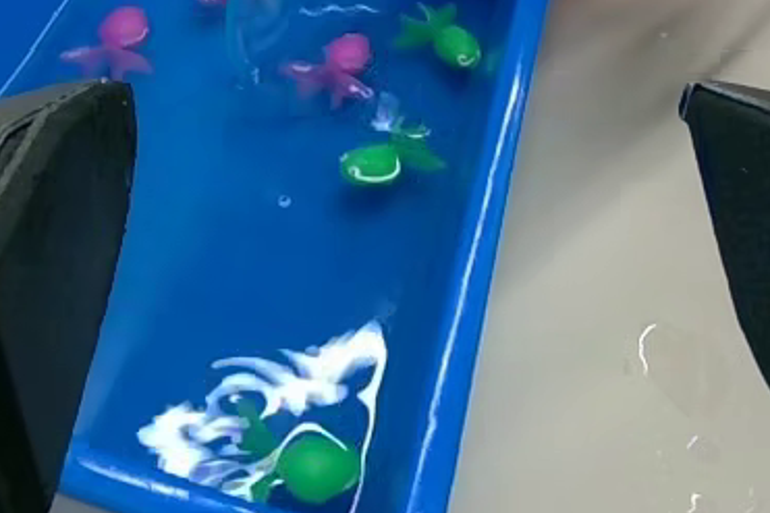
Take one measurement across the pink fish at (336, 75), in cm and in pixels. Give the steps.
True size ≈ 3.0 cm
Edges: (304, 93), (370, 57)
Size in the image = √((370 - 304)² + (93 - 57)²) = 75 px
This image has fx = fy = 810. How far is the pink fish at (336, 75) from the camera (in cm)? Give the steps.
Depth = focal length · true size / size in the image = 810 · 3.0 / 75 = 32.4 cm
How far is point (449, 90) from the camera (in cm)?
32.5
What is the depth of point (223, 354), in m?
0.252
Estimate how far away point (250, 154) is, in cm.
29.3
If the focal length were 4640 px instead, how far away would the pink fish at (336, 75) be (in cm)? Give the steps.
Depth = focal length · true size / size in the image = 4640 · 3.0 / 75 = 185.6 cm
